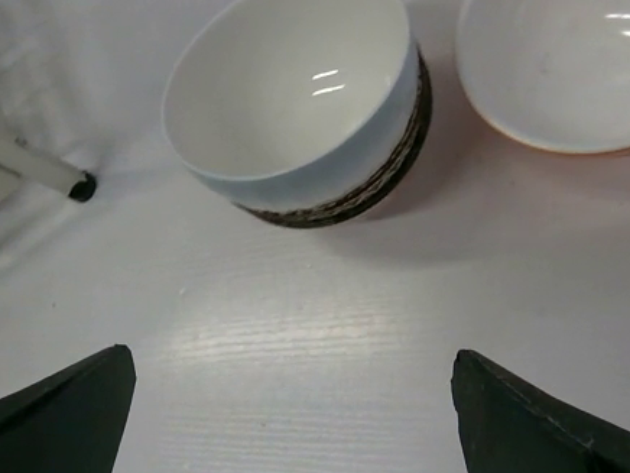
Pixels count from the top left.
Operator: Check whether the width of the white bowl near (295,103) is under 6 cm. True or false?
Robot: False.
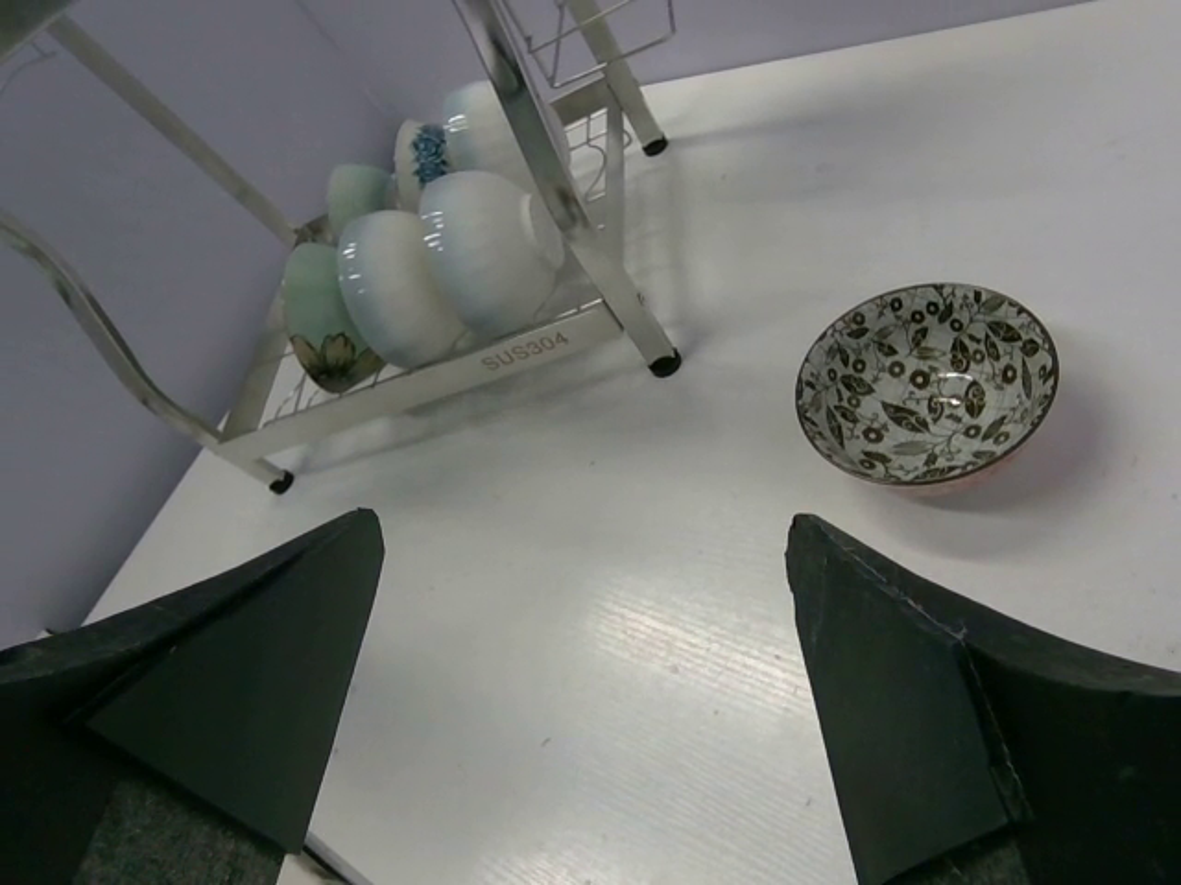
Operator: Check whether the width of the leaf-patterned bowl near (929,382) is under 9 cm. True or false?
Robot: False.
